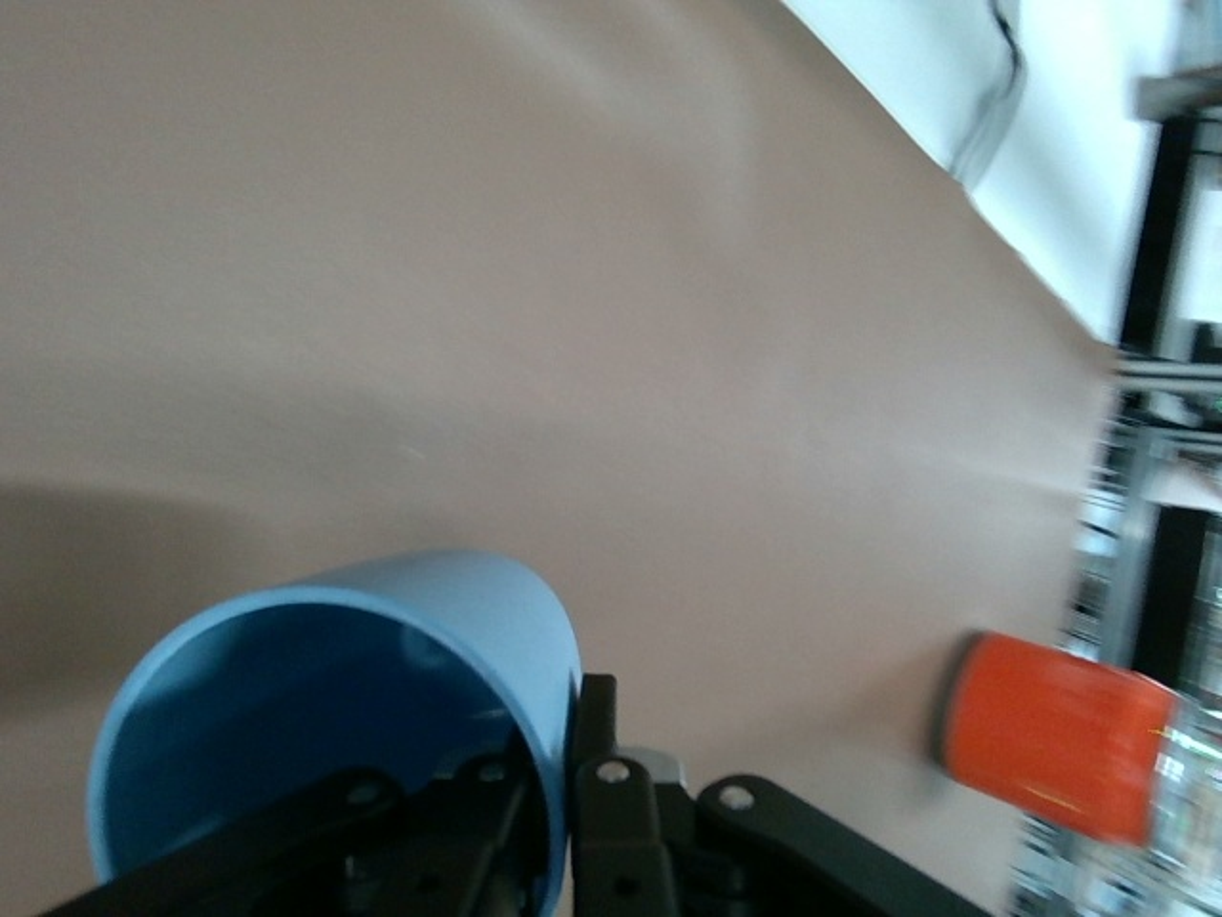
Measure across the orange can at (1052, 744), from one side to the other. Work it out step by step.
Physical size ≈ 17.1 cm
Opposite edges: (1032, 813), (1078, 658)
Apparent size = sqrt((1078 - 1032)^2 + (813 - 658)^2) = 162 px
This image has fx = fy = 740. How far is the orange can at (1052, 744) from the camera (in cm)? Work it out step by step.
Depth = focal length * physical size / apparent size = 740 * 17.1 / 162 = 78.1 cm
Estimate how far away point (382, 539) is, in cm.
30.9
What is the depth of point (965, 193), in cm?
68.1
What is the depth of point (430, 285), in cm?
30.7
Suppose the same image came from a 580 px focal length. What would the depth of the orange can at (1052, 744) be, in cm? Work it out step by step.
Depth = focal length * physical size / apparent size = 580 * 17.1 / 162 = 61.2 cm
